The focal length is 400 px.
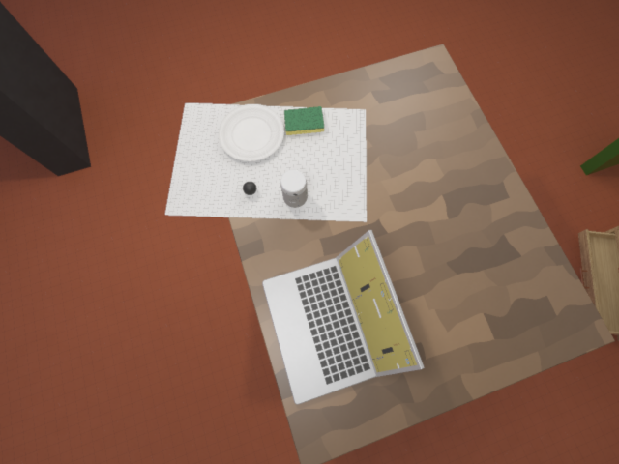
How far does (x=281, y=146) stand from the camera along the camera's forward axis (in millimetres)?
1155

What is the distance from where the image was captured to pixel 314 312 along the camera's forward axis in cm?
100.2

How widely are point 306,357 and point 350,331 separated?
12.4cm

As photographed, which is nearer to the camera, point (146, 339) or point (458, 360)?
point (458, 360)

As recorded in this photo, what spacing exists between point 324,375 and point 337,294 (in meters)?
0.193

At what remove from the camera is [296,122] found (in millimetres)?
1148

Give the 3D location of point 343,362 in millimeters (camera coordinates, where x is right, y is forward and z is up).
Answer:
(83, 967, -312)

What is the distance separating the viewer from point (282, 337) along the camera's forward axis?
987 mm

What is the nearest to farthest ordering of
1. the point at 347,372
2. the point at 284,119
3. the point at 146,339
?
the point at 347,372 < the point at 284,119 < the point at 146,339

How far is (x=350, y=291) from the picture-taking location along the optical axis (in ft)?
3.281

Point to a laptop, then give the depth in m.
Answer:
(339,323), 0.994 m

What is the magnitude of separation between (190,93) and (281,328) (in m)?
1.823

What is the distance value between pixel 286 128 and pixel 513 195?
2.209ft

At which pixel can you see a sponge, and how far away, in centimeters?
[304,121], 114.9 centimeters

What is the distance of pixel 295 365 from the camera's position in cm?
96.7

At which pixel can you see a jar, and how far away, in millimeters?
[294,188], 995 millimeters

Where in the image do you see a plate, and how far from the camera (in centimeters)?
[250, 132], 116.5 centimeters

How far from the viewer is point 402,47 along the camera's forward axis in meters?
2.411

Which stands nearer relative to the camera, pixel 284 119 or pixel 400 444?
pixel 284 119

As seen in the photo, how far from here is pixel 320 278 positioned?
3.366ft

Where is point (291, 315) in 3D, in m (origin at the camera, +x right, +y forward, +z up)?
(-0.044, 1.002, -0.206)
